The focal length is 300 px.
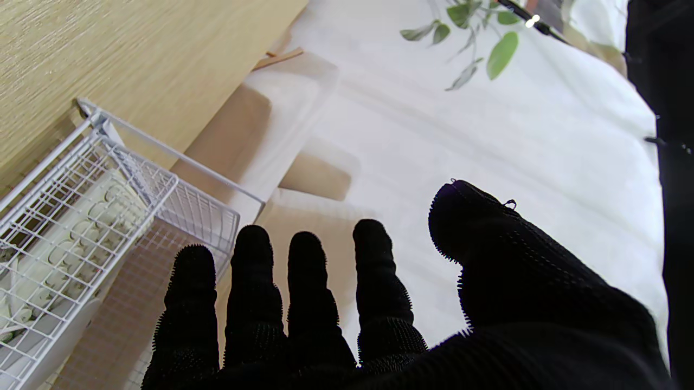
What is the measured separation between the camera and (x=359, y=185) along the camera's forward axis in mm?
600

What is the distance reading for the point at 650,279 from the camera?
2.190ft

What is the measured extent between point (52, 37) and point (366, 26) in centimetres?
67.0

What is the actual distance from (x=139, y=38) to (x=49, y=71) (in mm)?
88

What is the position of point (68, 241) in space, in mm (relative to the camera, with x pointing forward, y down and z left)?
(236, 36, 216)

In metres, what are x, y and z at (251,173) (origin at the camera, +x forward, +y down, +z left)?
(0.531, -0.042, 0.154)

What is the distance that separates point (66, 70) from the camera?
215mm

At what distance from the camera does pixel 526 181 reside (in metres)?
0.686

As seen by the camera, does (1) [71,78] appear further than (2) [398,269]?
No

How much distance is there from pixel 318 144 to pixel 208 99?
21.7 cm

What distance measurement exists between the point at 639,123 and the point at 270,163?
1.027 m

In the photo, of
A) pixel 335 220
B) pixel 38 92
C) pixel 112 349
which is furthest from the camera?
pixel 335 220

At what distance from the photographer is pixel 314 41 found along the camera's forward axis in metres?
0.680

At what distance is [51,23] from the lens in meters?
0.186

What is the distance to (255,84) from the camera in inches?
23.54

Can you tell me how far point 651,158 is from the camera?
793 mm

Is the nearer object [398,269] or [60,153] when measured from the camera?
[60,153]
